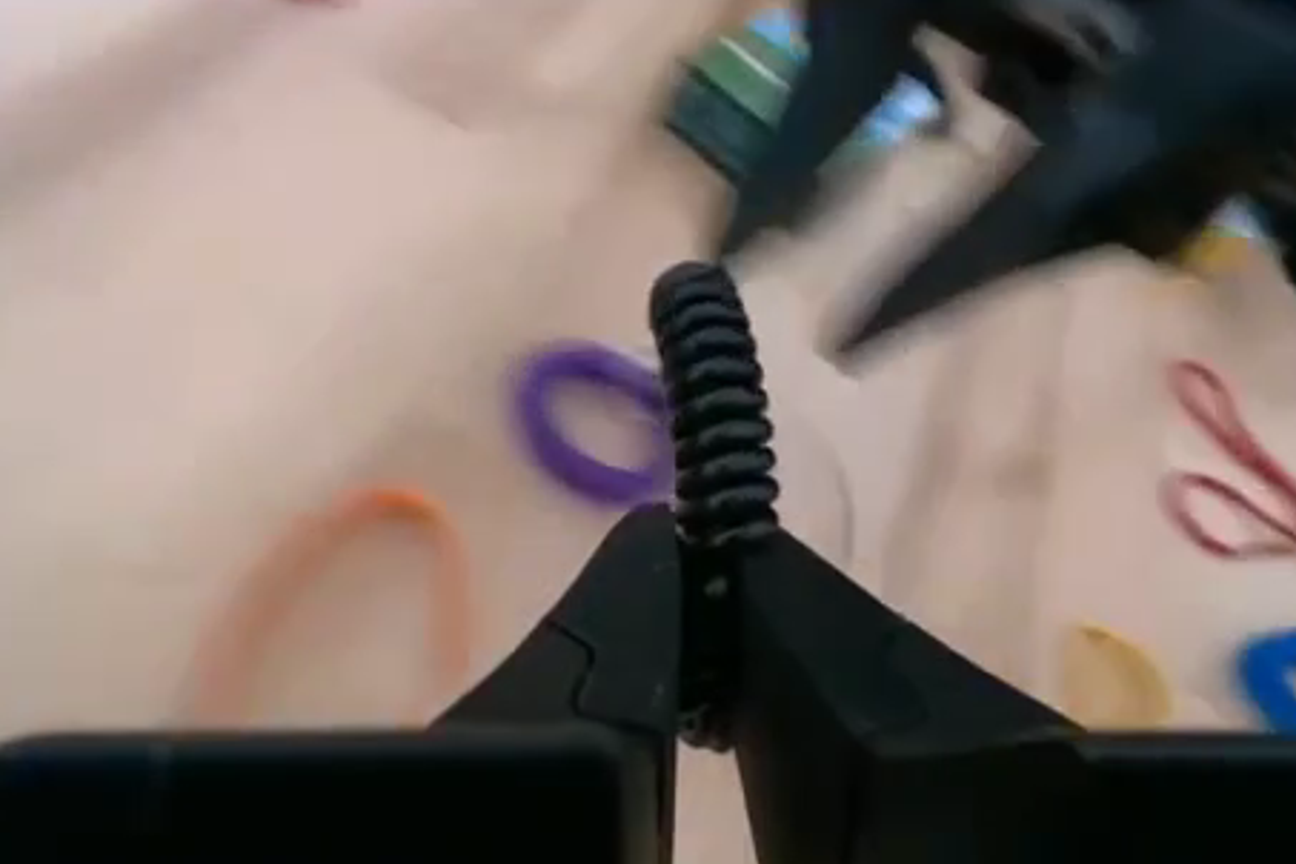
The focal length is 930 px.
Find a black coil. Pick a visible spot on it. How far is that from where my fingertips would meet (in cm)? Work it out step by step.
Where the fingertips would meet: at (700, 556), depth ≈ 11.0 cm
Black coil: at (713, 416), depth ≈ 10.0 cm
Forward = object depth - fingertip depth = 10.0 - 11.0 = -1.0 cm
Right of the fingertips ≈ 0.1 cm
Down from the fingertips ≈ -1.7 cm
Total distance = √(forward² + right² + down²) = √((-1.0)² + 0.1² + (-1.7)²) = 2.0 cm
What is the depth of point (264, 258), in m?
0.250
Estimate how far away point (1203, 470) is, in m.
0.348
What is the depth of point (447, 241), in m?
0.277
